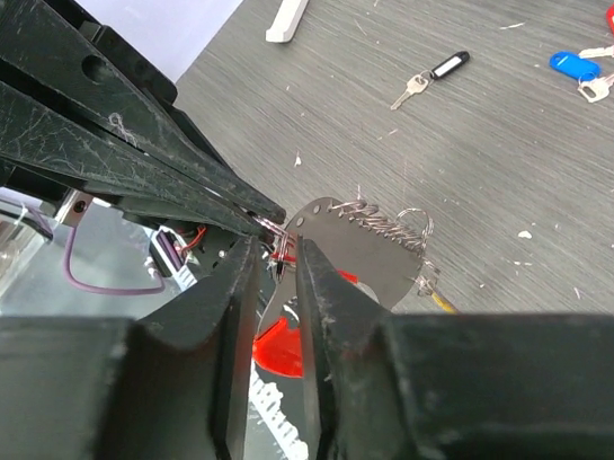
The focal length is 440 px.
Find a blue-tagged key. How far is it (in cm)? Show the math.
Location: (583, 70)
Edge pixels: (553, 56), (598, 76)
Size in pixels = √((598 - 553)² + (76 - 56)²) = 49 px
True size ≈ 4.7 cm
Depth = focal length · true size / size in pixels = 440 · 4.7 / 49 = 42.2 cm
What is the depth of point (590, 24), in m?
0.45
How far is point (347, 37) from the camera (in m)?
0.61
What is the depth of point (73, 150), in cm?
13.7
